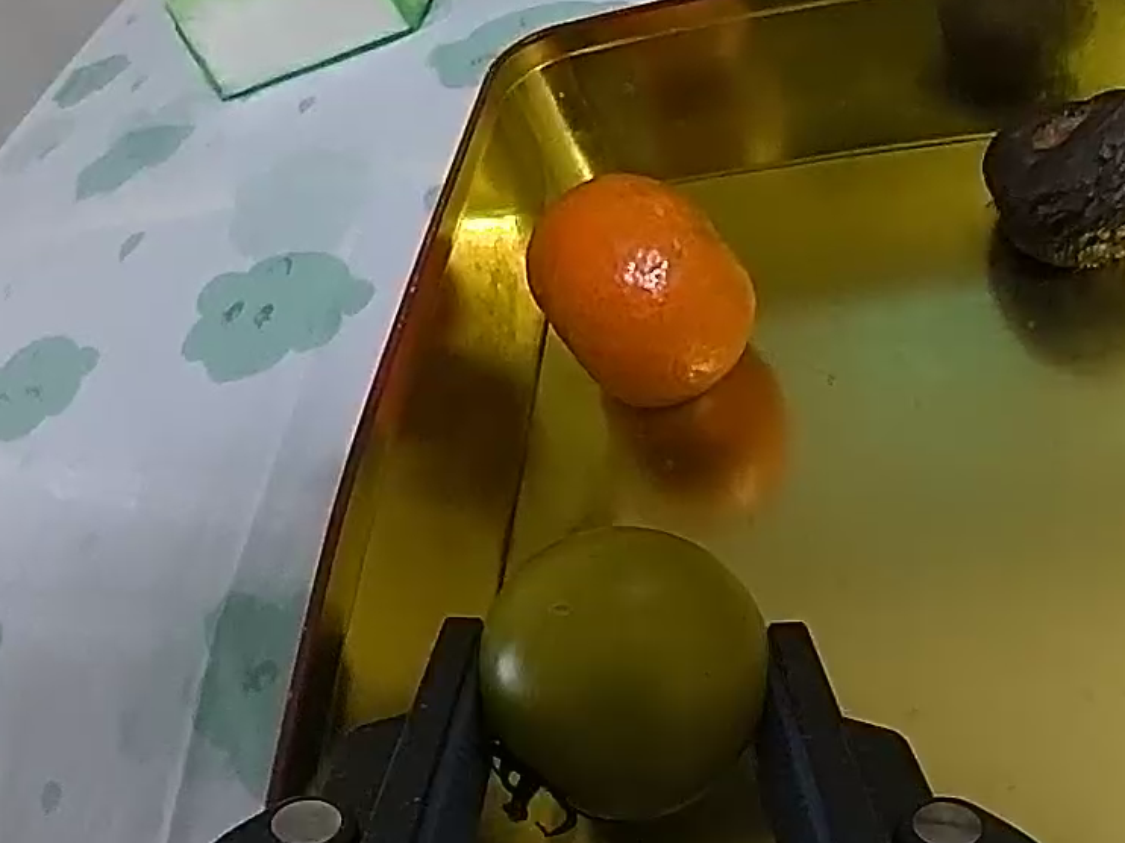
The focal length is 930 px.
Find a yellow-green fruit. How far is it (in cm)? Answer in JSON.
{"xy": [625, 646], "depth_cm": 9.9}
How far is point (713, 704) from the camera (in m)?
0.10
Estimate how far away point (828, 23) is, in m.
0.17
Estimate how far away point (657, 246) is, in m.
0.15
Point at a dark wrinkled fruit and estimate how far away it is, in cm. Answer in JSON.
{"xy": [1080, 181], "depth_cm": 14.6}
